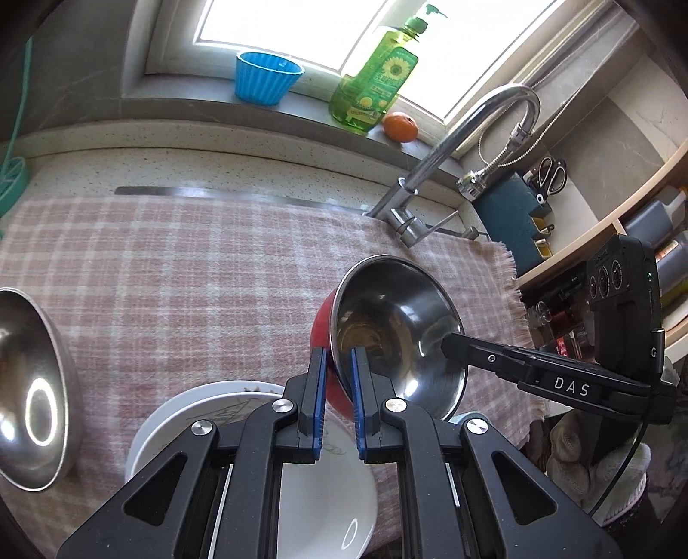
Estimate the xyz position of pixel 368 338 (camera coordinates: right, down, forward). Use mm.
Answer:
(20, 37, 180)

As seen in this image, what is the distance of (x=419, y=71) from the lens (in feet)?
1.504

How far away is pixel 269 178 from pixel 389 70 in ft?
0.872

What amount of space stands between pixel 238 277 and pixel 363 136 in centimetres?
34.8

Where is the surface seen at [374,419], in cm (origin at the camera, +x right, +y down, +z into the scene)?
(1.1, 4.1, 7.5)

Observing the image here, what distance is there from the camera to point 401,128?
17.57 inches

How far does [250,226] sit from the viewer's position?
287 mm

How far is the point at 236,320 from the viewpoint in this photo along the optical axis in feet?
0.754

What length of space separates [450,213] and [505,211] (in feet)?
0.506

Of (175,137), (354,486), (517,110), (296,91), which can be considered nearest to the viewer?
(354,486)

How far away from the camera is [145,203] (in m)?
0.232

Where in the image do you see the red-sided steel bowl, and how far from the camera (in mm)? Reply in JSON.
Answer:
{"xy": [396, 327], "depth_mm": 190}

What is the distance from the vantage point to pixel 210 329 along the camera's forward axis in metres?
0.214

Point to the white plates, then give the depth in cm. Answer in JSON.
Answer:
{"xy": [318, 486], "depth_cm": 16.8}

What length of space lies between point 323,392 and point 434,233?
45.2cm

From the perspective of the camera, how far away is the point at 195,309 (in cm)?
21.4

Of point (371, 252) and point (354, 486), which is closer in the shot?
point (354, 486)

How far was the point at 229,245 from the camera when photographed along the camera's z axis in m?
0.262

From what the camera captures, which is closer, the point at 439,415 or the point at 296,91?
the point at 439,415
